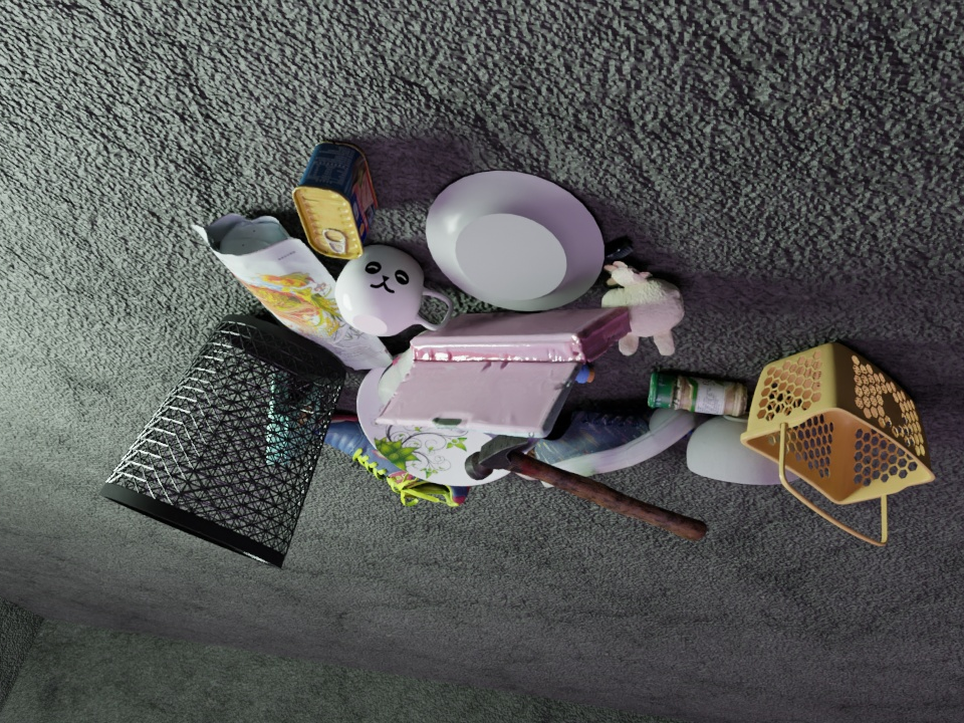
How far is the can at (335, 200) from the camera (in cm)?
85.2
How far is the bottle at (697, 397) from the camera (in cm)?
105.1
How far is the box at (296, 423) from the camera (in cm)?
129.9
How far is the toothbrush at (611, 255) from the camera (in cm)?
92.9
